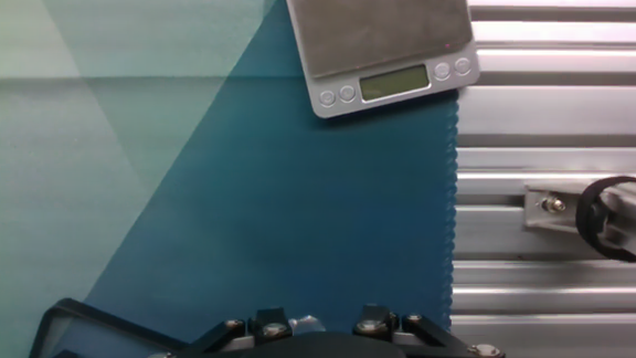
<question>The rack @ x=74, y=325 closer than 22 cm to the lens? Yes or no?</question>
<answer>No</answer>
